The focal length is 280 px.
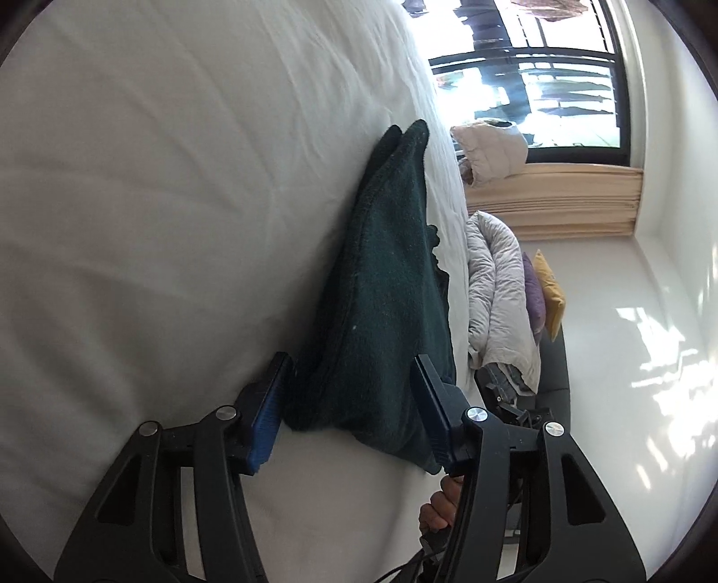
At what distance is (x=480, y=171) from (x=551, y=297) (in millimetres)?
1056

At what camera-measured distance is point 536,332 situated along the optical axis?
3.790ft

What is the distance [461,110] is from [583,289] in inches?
85.17

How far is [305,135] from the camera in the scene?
0.144 meters

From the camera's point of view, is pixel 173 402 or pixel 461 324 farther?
pixel 461 324

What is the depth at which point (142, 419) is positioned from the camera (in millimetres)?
63

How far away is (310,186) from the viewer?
0.149m

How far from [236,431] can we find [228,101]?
0.134 metres

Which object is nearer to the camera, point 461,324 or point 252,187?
point 252,187

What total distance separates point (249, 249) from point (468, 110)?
10.385 ft

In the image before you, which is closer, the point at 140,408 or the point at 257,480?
the point at 140,408

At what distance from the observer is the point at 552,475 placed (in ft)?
0.141

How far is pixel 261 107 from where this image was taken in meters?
0.113

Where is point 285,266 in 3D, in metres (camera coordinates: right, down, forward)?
(-0.033, -0.012, 0.134)

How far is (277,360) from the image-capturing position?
101 millimetres

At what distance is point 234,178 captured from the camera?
104mm

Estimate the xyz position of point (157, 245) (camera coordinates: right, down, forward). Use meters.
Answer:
(-0.066, -0.015, 0.075)

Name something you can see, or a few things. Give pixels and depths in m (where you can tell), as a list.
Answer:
- dark green garment [386,305]
- pale quilt [498,278]: 1.121 m
